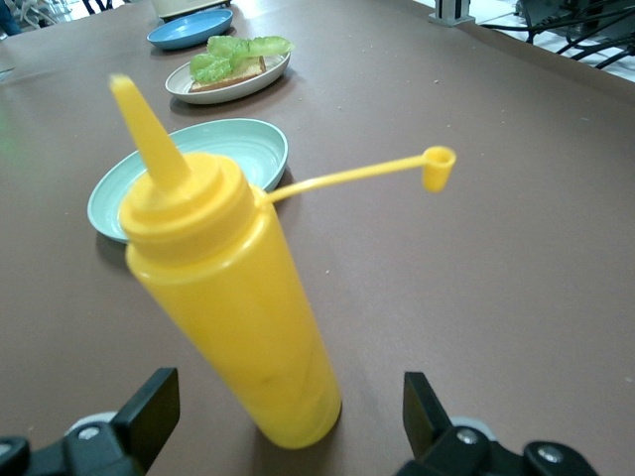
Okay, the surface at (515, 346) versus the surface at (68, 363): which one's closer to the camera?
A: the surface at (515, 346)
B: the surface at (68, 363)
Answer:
A
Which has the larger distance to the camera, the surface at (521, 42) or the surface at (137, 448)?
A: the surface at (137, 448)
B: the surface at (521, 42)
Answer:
B
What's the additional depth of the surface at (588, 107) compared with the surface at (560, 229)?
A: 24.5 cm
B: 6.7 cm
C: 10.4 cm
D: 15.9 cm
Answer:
C
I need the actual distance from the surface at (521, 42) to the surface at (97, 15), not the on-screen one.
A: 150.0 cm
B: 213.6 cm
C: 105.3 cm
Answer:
A
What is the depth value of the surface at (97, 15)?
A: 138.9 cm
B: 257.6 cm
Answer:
A
